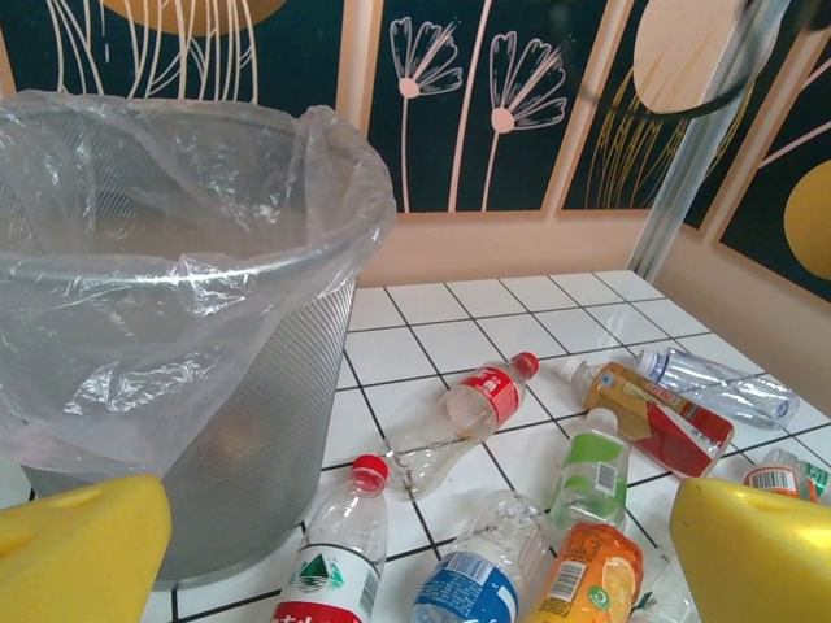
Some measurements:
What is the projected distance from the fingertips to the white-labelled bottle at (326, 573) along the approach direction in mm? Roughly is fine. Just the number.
155
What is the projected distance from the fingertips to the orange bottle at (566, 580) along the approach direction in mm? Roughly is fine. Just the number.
174
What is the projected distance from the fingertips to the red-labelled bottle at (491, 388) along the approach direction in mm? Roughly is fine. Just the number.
362
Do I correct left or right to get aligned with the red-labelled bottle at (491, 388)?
right
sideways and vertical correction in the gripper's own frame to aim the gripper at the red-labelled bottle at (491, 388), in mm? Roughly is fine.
right: 75, then down: 224
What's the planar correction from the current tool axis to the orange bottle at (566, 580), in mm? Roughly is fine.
right: 107, then down: 260
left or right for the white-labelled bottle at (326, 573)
left
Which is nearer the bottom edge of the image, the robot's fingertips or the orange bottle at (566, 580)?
the orange bottle at (566, 580)
